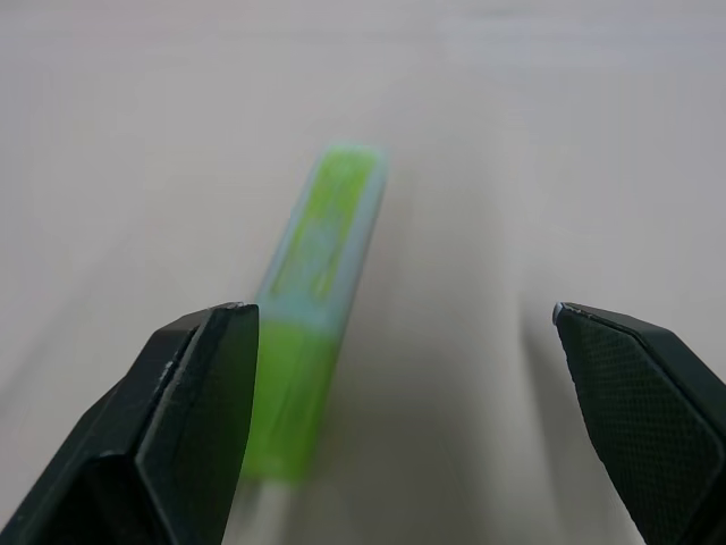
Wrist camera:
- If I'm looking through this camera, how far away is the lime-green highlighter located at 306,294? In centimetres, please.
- 11.8 cm
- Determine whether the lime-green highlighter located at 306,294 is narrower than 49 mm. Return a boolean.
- True
